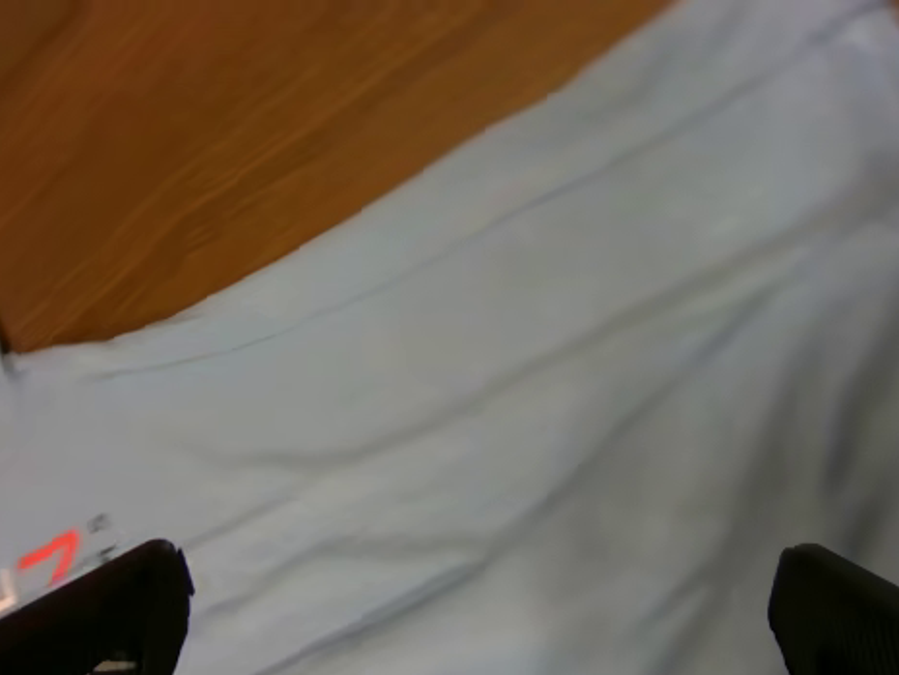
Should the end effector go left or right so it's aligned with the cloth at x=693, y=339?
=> For the cloth at x=693, y=339, it's right.
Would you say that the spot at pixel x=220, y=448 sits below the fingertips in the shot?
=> No.
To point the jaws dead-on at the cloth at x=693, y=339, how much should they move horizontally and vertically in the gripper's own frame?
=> It's 3.1 inches to the right and 1.0 inches down.
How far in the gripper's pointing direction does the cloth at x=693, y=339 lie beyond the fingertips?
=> 5.7 inches or so.
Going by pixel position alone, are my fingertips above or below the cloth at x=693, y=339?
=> In the image, the fingertips are below the cloth at x=693, y=339.
